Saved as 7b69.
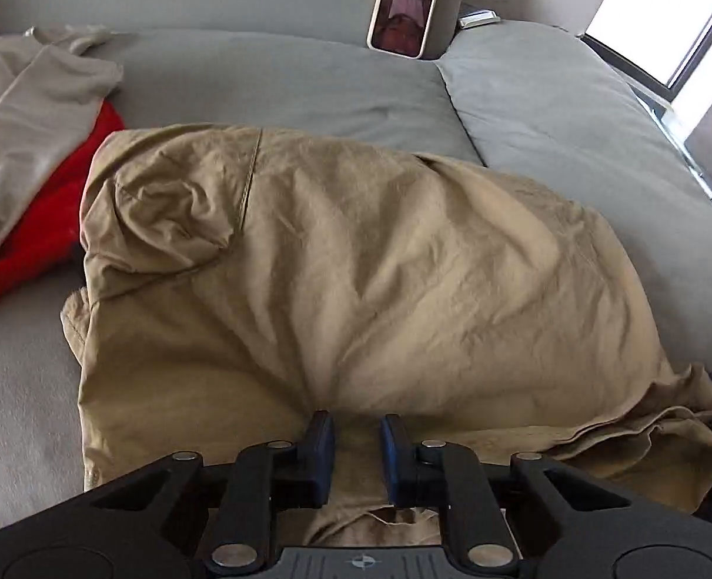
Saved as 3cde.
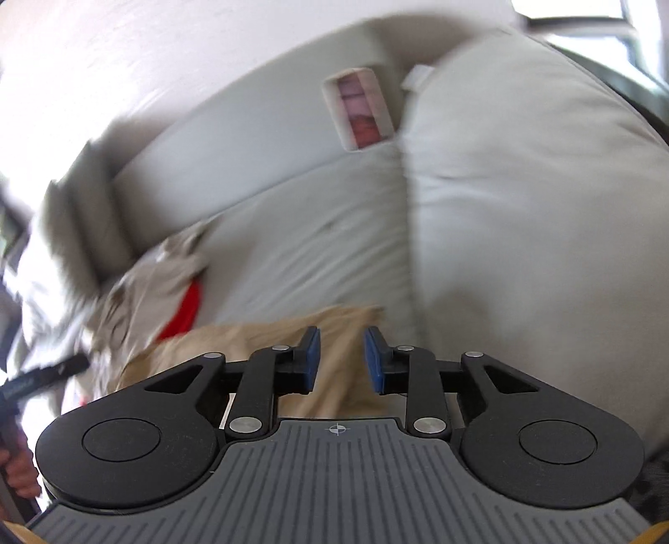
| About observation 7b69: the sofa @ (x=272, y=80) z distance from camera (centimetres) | 39.5 |
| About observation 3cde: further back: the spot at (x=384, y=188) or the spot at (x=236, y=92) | spot at (x=236, y=92) |
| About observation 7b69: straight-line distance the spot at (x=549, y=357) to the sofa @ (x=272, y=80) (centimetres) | 37.4 |
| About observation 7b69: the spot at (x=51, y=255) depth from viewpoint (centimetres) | 17.3 |
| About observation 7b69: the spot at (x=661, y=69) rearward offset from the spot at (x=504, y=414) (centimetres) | 73.6 |
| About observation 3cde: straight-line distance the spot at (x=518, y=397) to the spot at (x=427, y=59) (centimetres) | 68.6 |
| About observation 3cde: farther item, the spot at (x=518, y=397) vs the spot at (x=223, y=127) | spot at (x=223, y=127) |
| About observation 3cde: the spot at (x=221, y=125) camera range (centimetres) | 63.6 |
